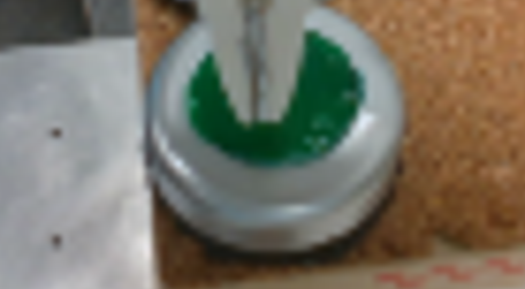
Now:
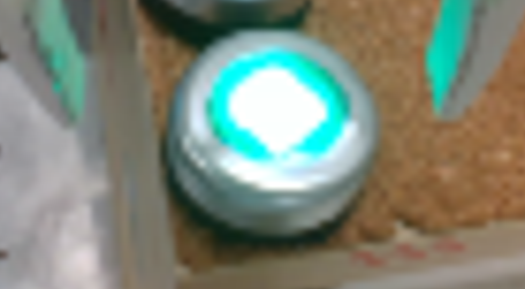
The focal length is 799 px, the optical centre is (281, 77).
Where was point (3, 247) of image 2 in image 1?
[61, 231]
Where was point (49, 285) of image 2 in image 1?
[105, 274]
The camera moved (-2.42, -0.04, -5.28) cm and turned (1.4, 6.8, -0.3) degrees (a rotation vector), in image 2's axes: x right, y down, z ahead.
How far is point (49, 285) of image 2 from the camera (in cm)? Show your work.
Same point in image 1: (105, 274)
Lens distortion: small
With the camera's turn undone = (105, 274) rotated by (-1.4, -6.8, 0.3) degrees = (0, 301)
Shift in x = 0 − 49 = -49 px
Pixels from centre = 0 − 281 = -281 px
Depth = (focal length × move right − pixels from centre × move ahead) ÷ shift = (799 × (-2.42) − (-281) × (-5.28)) ÷ (-49) = (-1933.58 − 1483.68) ÷ (-49) = -3417.26 ÷ (-49) = 69.7 cm
